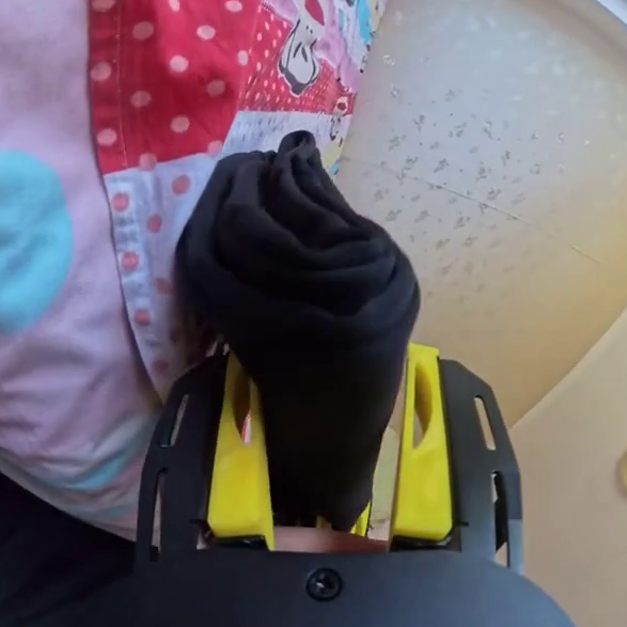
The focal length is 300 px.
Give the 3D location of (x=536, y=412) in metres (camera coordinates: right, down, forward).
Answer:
(1.922, 0.811, 2.057)

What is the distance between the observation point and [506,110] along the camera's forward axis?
110.8 centimetres

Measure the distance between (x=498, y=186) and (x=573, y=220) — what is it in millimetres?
535

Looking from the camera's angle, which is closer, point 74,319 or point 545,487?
point 74,319

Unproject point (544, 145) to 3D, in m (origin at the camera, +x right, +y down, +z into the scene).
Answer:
(1.148, -0.912, 1.146)

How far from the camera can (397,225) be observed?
5.124ft

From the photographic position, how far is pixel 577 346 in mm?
1720

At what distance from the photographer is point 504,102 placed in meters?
1.087

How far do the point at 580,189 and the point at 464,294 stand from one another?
96.1 centimetres

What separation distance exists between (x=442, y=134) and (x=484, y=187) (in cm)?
35.4

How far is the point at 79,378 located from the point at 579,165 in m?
2.025

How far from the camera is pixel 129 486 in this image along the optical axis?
0.191m

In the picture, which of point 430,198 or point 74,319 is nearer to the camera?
point 74,319

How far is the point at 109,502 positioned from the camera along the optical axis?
18.2 centimetres

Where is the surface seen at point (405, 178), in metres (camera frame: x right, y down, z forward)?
(0.451, -0.693, 1.421)

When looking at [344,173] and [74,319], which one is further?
[344,173]

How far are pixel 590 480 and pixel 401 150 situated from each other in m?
2.461

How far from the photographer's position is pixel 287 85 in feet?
1.150

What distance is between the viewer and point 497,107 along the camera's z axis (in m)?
1.114

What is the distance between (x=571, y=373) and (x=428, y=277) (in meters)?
1.541

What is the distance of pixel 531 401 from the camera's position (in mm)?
2077
